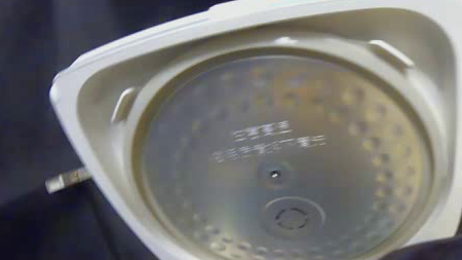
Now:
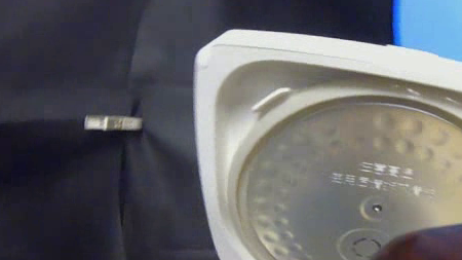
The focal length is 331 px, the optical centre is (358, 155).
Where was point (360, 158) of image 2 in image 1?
[229, 129]
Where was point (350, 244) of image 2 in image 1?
[273, 219]
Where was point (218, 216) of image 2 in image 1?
[146, 233]
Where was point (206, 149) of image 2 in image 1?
[98, 174]
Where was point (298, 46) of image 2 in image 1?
[122, 43]
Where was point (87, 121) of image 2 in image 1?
[48, 185]
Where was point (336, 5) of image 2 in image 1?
out of view
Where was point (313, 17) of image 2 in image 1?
[183, 11]
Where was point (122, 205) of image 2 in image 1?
[113, 249]
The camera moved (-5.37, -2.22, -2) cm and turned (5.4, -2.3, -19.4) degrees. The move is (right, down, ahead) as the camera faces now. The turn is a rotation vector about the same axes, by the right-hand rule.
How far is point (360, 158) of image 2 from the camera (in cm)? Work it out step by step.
Same point in image 1: (229, 129)
Lens distortion: too large to triangulate
Estimated depth ~ 18.5 cm
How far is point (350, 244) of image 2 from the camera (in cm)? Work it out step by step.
Same point in image 1: (273, 219)
Lens distortion: too large to triangulate
Estimated depth ~ 21.7 cm
